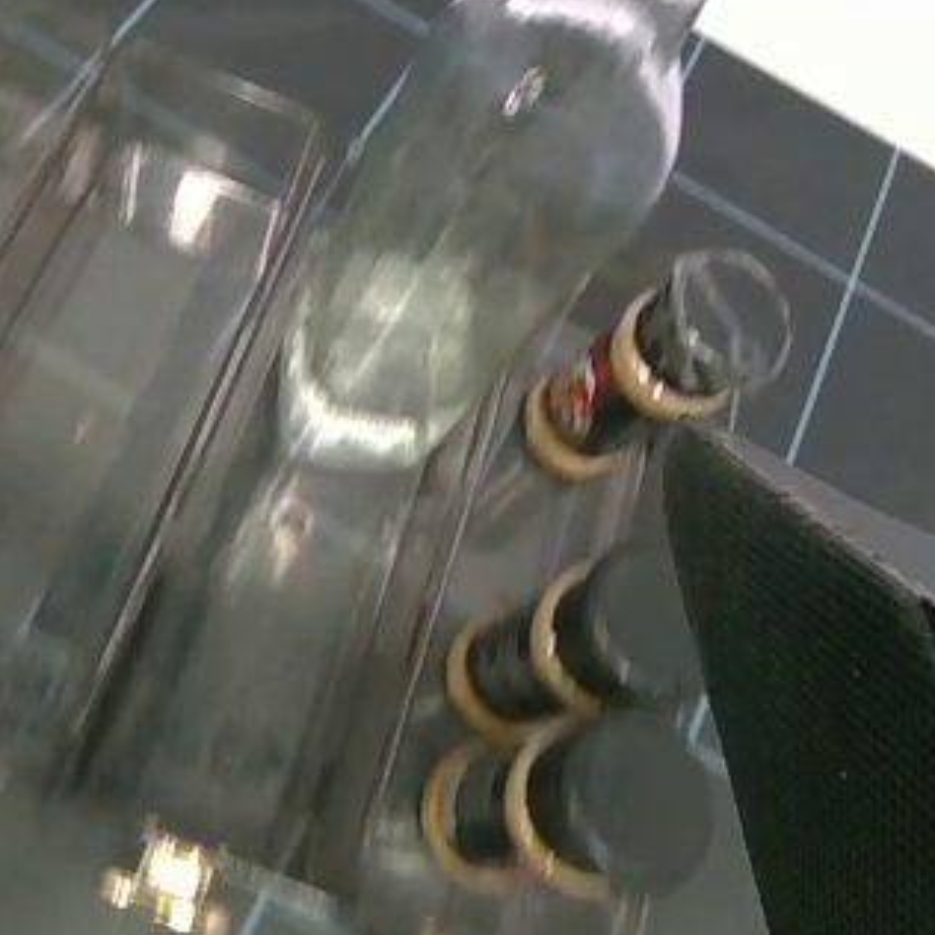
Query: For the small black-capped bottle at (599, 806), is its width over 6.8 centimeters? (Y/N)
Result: N
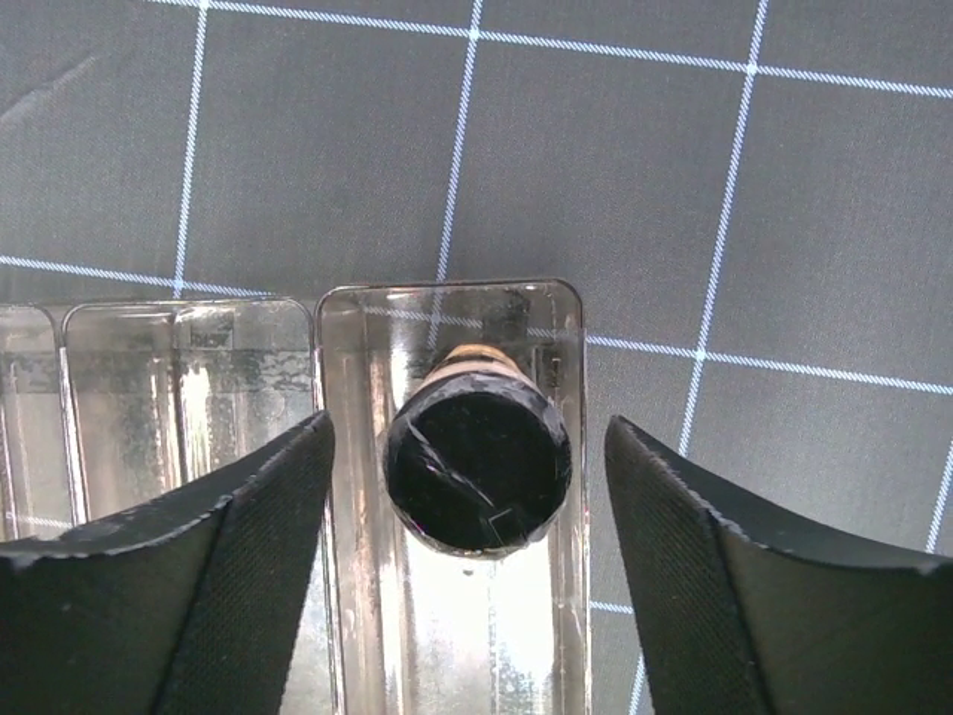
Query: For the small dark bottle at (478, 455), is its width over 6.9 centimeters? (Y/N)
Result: N
